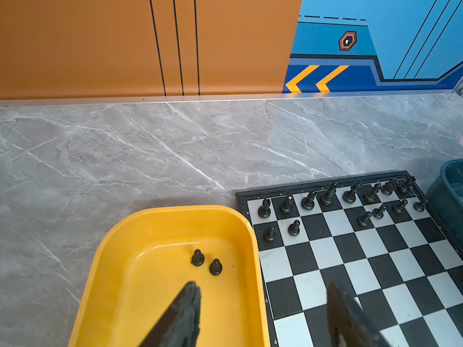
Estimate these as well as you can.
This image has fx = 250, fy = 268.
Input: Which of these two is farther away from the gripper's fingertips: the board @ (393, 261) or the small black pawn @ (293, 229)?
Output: board
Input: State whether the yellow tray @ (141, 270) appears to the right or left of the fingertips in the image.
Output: left
